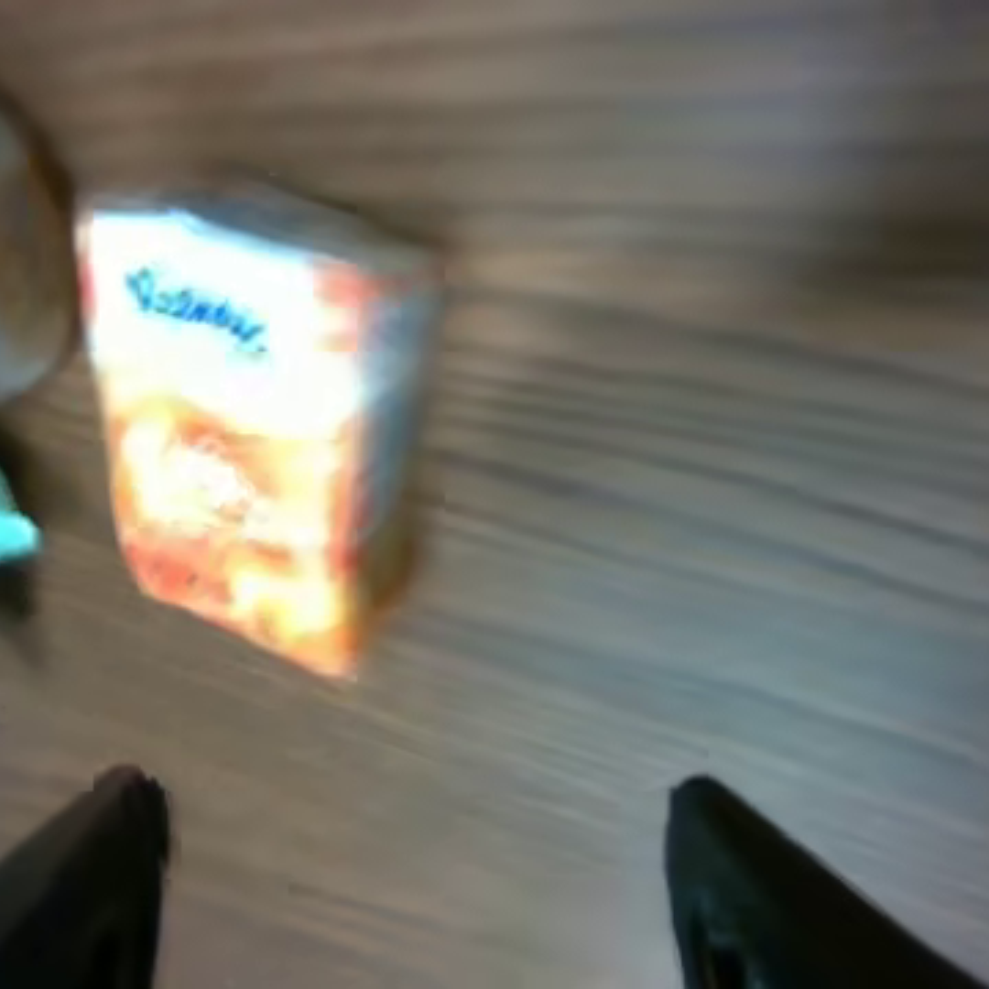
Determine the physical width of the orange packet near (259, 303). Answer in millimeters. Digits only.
52
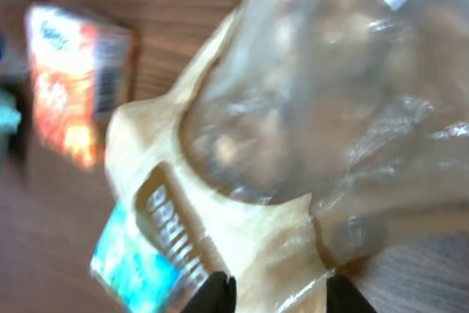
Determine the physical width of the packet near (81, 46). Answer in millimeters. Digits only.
52
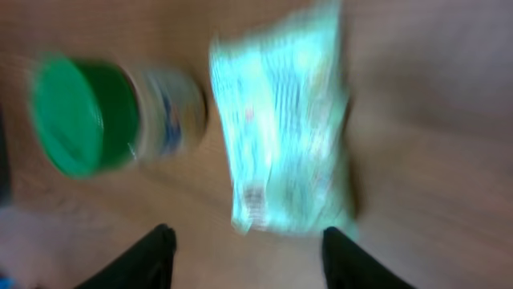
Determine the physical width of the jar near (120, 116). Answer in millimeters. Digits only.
57
